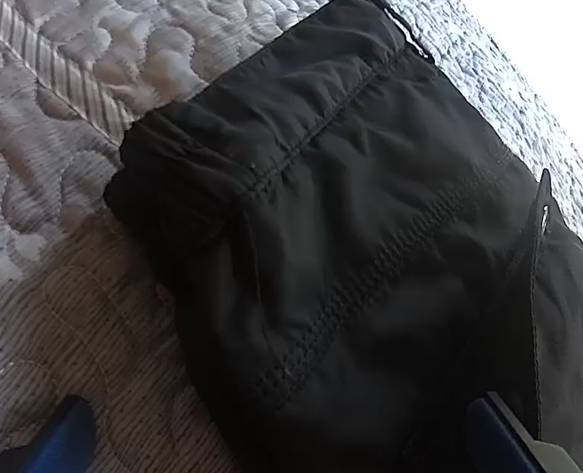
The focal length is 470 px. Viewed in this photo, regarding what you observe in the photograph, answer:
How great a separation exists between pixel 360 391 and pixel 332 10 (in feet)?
0.529

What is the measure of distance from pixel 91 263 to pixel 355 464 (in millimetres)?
105

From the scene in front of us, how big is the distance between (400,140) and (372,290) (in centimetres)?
6.3

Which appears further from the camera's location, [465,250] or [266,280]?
[465,250]

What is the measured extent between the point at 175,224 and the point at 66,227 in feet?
0.161

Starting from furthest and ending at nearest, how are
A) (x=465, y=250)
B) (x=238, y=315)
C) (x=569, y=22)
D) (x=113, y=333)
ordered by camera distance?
1. (x=569, y=22)
2. (x=465, y=250)
3. (x=113, y=333)
4. (x=238, y=315)

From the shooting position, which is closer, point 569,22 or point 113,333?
point 113,333

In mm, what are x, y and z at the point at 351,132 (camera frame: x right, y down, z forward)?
(22, -38, 164)

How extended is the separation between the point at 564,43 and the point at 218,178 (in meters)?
1.482

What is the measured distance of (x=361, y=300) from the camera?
0.147 metres

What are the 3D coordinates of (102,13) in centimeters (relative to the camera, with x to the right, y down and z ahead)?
(-8.8, -10.7, 18.8)

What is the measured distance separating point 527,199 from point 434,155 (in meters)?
0.064

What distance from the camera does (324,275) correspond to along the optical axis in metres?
0.139

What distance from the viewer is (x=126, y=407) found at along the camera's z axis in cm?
12.8

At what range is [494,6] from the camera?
0.751m

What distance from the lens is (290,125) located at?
0.146m

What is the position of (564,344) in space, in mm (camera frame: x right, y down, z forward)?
(124, 47, 179)

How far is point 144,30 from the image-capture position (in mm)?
193

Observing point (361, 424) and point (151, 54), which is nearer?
point (361, 424)

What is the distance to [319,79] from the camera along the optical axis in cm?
16.8

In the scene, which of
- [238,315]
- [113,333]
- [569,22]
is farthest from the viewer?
[569,22]

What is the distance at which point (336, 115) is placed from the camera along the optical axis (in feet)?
0.541

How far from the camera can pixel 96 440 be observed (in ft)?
0.358
